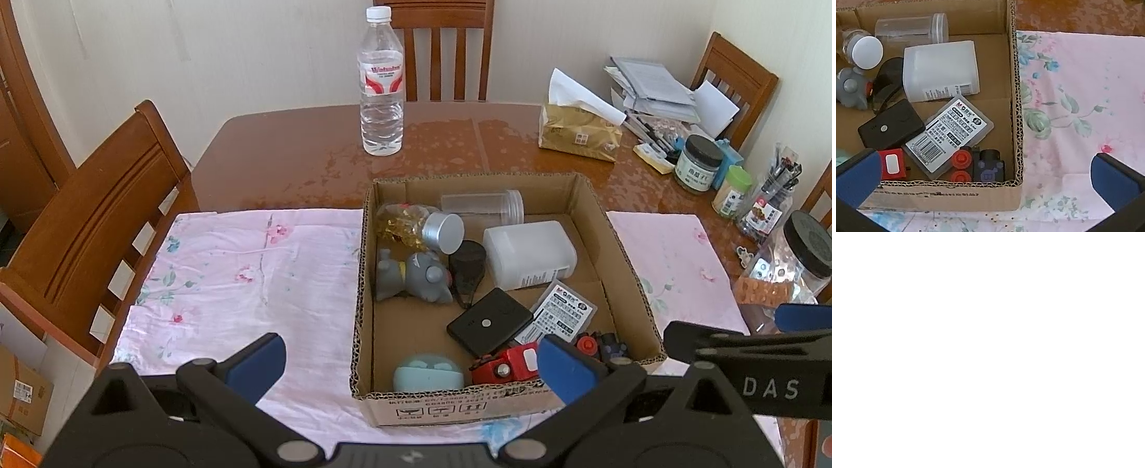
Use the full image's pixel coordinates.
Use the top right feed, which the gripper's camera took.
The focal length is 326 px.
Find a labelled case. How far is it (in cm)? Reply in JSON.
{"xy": [948, 130], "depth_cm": 33.6}
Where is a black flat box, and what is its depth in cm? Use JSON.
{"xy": [889, 128], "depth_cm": 33.4}
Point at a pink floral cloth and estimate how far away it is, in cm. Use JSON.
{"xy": [1099, 93], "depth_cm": 39.5}
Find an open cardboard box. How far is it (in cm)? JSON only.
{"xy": [1013, 93], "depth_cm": 31.3}
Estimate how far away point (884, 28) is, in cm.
39.5
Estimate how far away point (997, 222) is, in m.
0.300
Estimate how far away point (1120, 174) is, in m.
0.105
